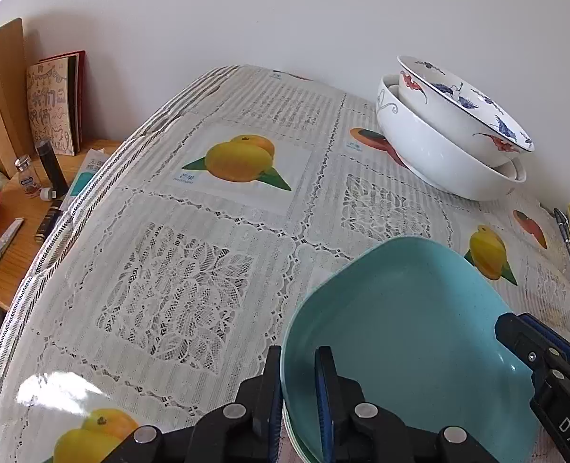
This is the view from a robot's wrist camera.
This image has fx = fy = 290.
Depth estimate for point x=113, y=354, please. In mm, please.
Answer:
About 128 millimetres.
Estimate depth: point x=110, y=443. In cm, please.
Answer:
9.8 centimetres.
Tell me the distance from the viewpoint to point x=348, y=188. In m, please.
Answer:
It's 0.244 metres away.
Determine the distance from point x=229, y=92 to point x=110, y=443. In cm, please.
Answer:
They're about 34.6 centimetres apart.
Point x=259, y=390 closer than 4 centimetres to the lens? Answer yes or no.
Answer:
No
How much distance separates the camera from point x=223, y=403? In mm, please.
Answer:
Approximately 126 millimetres.
